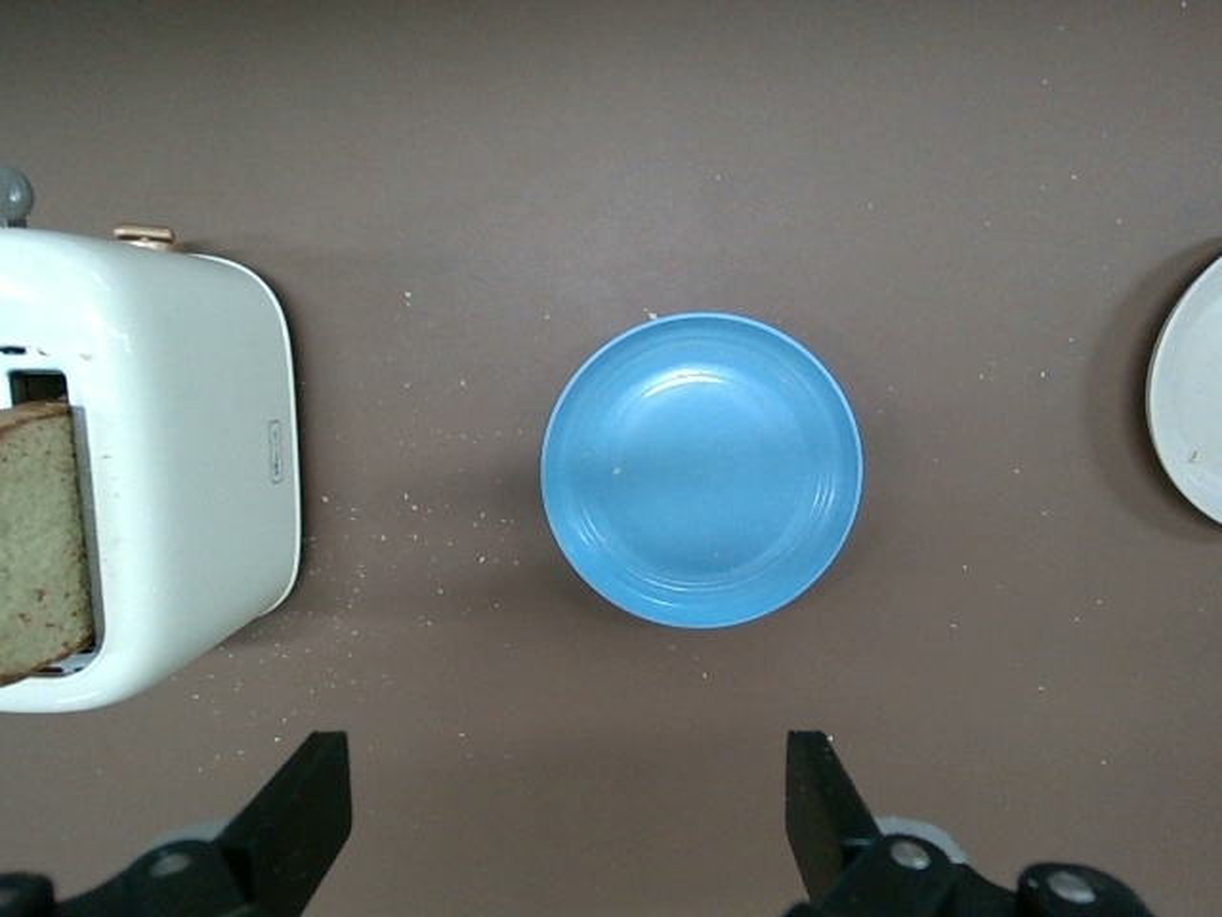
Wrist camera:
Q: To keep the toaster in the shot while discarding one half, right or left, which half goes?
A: right
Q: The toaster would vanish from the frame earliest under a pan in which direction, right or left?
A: right
